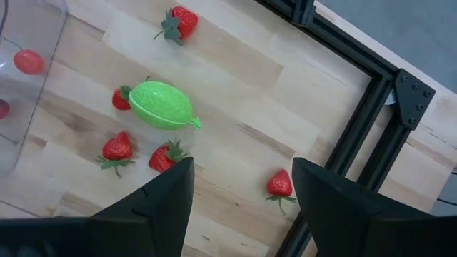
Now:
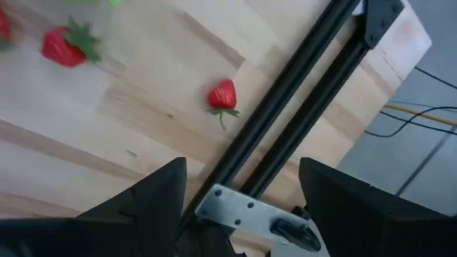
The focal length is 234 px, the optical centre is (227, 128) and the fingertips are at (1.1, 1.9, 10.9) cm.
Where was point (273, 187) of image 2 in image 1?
out of view
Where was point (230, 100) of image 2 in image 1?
[286, 188]
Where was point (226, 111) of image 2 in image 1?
[284, 198]
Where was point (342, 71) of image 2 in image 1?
[389, 150]
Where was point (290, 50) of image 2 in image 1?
[334, 139]
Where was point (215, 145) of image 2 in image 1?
[277, 229]
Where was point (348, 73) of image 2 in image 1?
[395, 151]
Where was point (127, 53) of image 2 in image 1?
[204, 158]
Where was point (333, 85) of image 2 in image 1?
[383, 164]
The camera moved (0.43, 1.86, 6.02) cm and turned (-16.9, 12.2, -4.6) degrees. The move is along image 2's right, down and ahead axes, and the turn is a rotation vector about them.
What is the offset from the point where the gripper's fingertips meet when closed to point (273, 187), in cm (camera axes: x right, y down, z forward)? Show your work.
In image 1: out of view, so can't triangulate
Depth by eye ≈ 34.4 cm
Right of the camera = (x - centre x) · depth / focal length = (273 - 227) · 34.4 / 234 = 6.8 cm
Down from the camera = (y - centre y) · depth / focal length = (187 - 128) · 34.4 / 234 = 8.7 cm
From the fingertips = (right, down, depth) - fingertips = (6.8, 8.7, 34.4) - (1.1, 1.9, 10.9) = (5.7, 6.8, 23.5) cm
Would closing now pinch that exact spot? no
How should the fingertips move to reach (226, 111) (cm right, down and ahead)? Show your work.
In image 1: (284, 198)
Lens distortion: small
Without the rotation = (284, 198) rotated by (16.9, -12.2, 4.6) degrees = (229, 128)
Parallax in y = 128 - 111 = 17 px
Pixels from centre = 128 - 128 = 0 px
Depth = (focal length · move down - pixels from centre · move ahead) / parallax = (234 · 1.86 - 0 · 6.02) / 17 = (435.24 - 0) / 17 = 435.24 / 17 = 25.6 cm
Right of the camera = (x - centre x) · depth / focal length = (226 - 227) · 25.6 / 234 = -0.1 cm
Down from the camera = (y - centre y) · depth / focal length = (111 - 128) · 25.6 / 234 = -1.9 cm
From the fingertips = (right, down, depth) - fingertips = (-0.1, -1.9, 25.6) - (1.1, 1.9, 10.9) = (-1.2, -3.8, 14.7) cm
Would closing now pinch that exact spot? no
